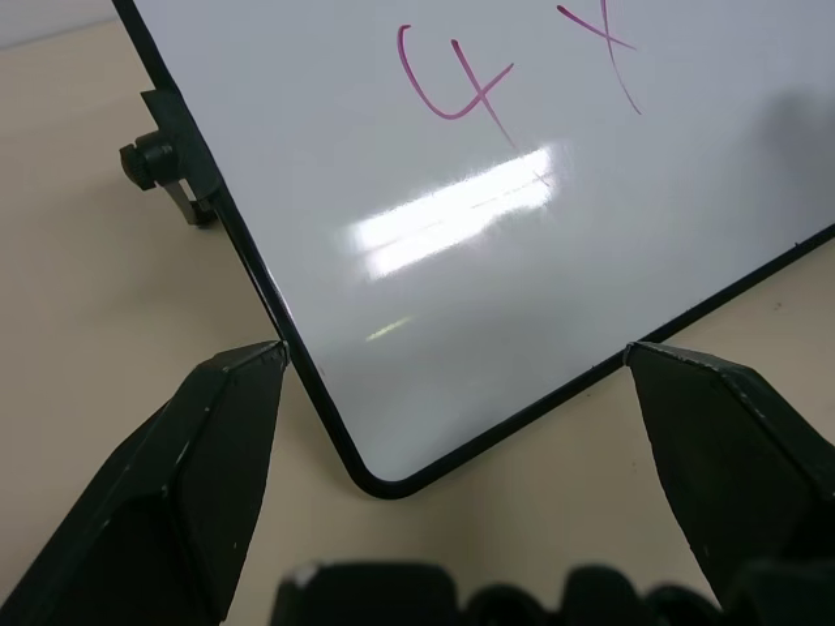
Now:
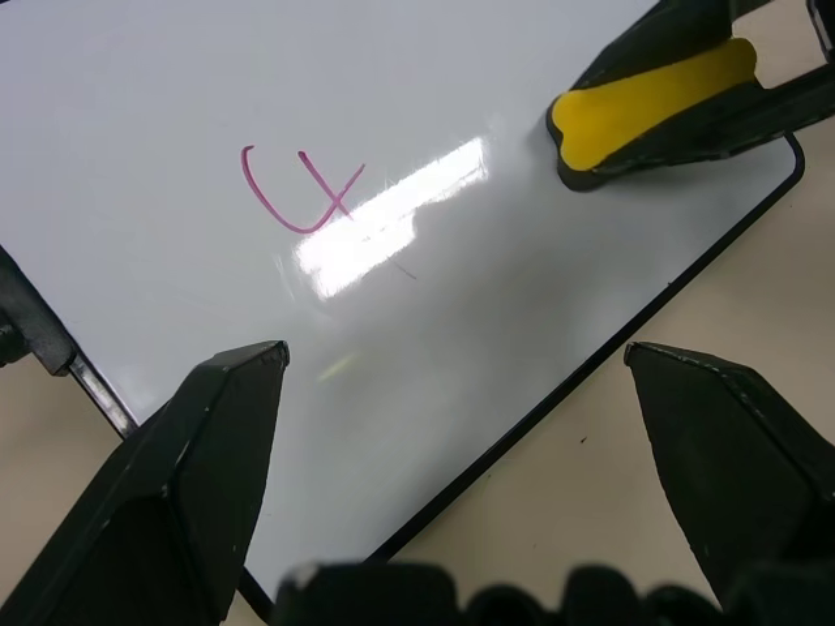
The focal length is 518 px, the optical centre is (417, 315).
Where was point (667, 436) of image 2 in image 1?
on the gripper
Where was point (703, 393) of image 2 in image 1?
on the gripper
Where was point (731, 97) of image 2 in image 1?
out of view
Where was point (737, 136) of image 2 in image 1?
out of view
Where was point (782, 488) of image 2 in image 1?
on the gripper
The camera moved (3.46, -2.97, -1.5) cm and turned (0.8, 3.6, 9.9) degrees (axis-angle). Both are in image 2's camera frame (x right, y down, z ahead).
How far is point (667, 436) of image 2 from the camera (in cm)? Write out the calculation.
Same point in image 1: it moves with the camera, so can't triangulate
Depth by eye ≈ 8.9 cm
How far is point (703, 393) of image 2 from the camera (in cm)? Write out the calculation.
Same point in image 1: it moves with the camera, so can't triangulate
Depth by eye ≈ 7.9 cm
